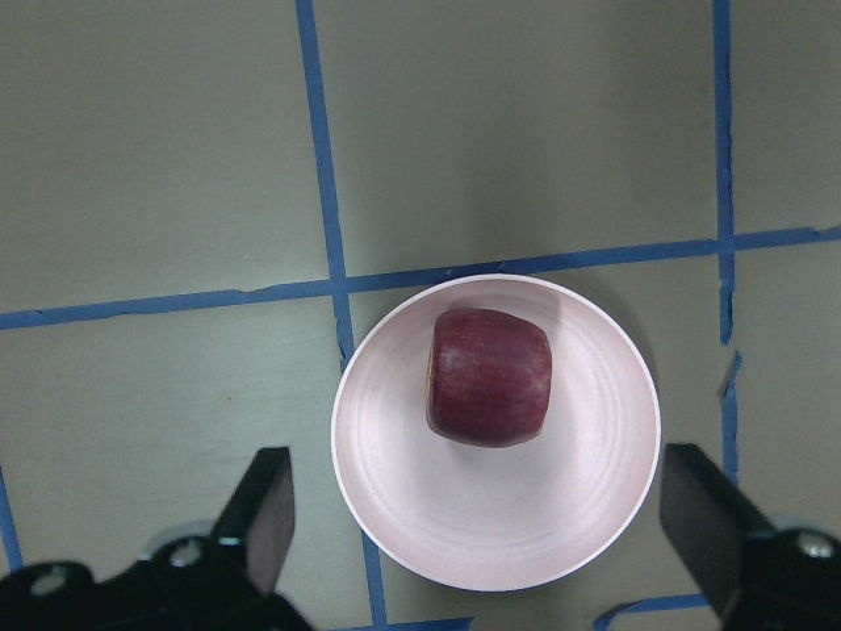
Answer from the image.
comparing the dark red apple and the wide pink plate at (477, 518), the one that's actually smaller is the dark red apple.
The dark red apple at (492, 355) reaches the wide pink plate at (477, 518) after moving, by the camera's directions, 0 centimeters to the left, 11 centimeters down and 8 centimeters forward.
